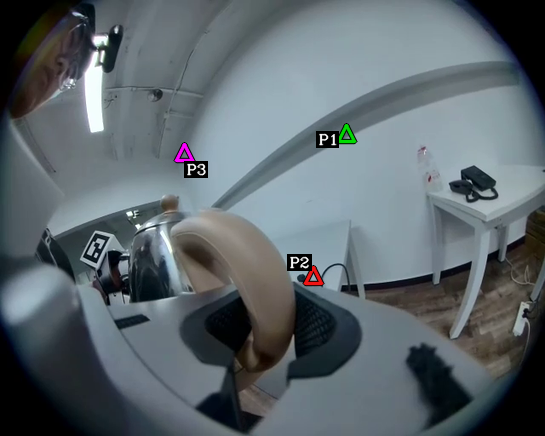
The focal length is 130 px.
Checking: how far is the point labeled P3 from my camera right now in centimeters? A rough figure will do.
Estimated at 204 centimetres.

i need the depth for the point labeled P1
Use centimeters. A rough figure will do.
76 centimetres or so.

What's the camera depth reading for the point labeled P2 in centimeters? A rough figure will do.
Roughly 44 centimetres.

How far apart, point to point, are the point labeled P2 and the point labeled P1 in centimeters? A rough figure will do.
95 centimetres

